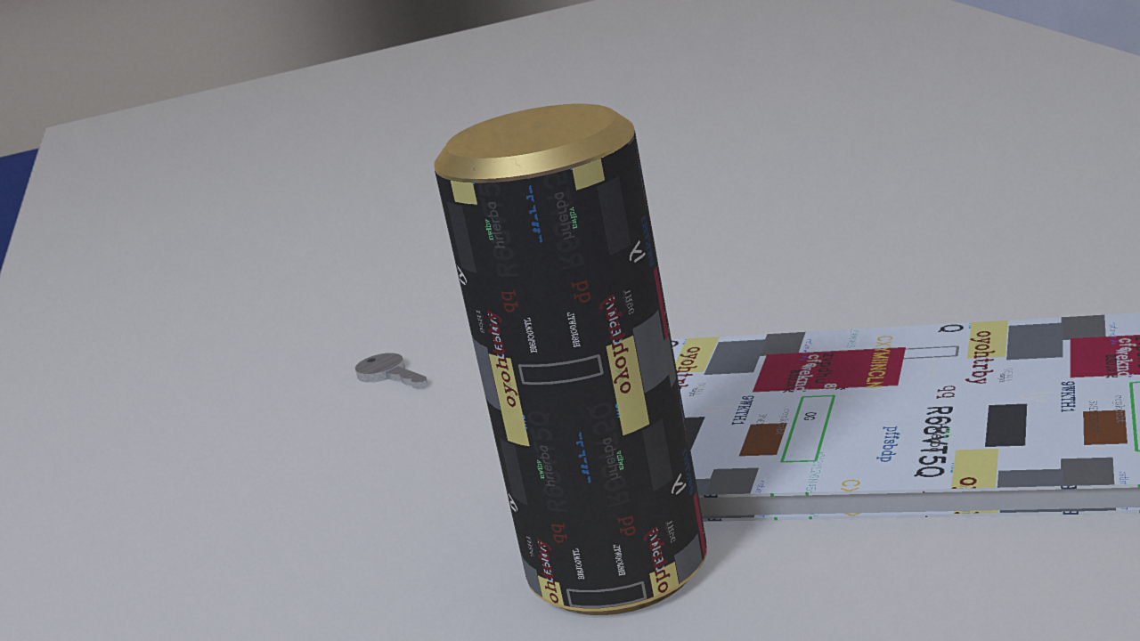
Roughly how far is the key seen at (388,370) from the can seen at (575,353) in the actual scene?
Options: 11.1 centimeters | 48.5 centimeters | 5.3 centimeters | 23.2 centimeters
23.2 centimeters
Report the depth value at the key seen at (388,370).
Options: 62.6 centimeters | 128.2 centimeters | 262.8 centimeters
62.6 centimeters
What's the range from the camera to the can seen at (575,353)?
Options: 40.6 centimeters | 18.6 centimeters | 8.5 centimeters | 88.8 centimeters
40.6 centimeters
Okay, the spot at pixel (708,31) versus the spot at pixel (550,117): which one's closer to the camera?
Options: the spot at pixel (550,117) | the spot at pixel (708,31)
the spot at pixel (550,117)
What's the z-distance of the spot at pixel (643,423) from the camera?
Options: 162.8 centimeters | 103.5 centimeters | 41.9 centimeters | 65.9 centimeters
41.9 centimeters
